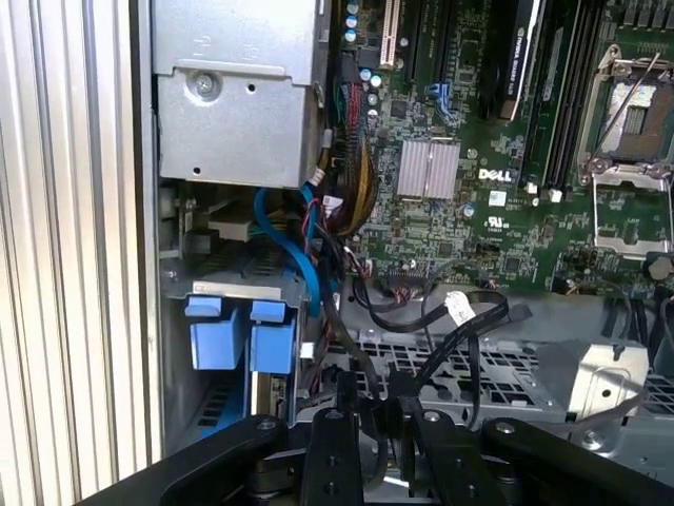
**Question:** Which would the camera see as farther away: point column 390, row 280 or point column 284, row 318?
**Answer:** point column 390, row 280

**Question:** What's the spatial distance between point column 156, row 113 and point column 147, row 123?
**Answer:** 0.9 cm

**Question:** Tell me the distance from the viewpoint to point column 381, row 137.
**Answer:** 31.4 cm

